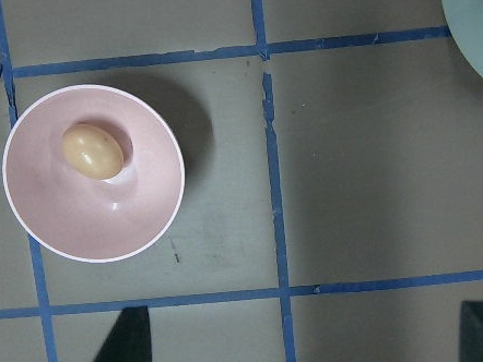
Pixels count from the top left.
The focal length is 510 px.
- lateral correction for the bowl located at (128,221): left
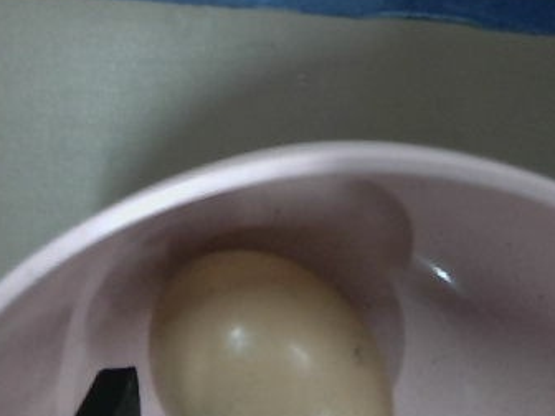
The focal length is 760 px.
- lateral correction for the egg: left
